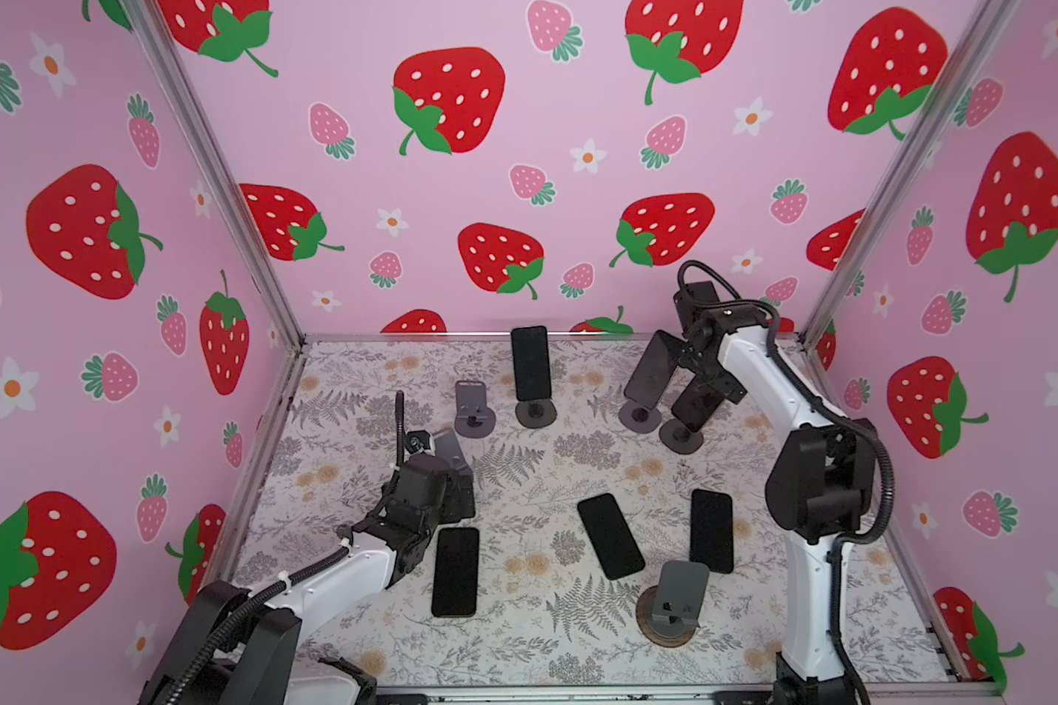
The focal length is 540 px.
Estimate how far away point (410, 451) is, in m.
0.787
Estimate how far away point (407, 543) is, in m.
0.655
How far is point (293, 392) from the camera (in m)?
1.151
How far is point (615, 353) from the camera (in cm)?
121.5
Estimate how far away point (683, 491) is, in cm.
99.0
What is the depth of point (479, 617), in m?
0.849
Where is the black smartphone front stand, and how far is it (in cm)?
(617, 552), 90.7 cm
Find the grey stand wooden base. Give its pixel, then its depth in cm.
(668, 613), 79.4 cm
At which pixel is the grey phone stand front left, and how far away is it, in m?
(447, 446), 0.951 m
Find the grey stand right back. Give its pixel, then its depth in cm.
(633, 415), 110.0 cm
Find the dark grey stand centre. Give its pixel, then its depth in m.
(534, 414), 1.100 m
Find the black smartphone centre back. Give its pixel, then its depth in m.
(530, 349), 1.016 m
